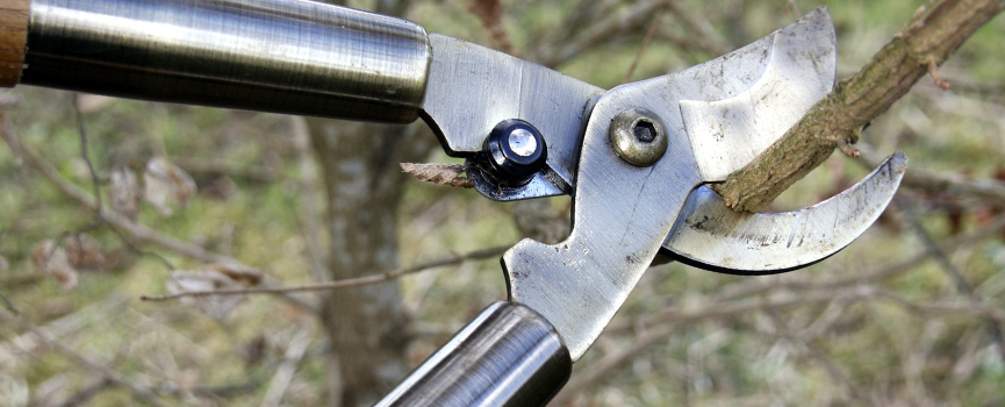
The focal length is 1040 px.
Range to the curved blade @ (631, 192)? 32 centimetres
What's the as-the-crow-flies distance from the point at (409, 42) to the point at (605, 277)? 9 centimetres
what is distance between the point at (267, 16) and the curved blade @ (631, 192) 12 centimetres
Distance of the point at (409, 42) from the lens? 30 centimetres
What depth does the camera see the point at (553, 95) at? 33 centimetres
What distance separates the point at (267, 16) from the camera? 29 centimetres
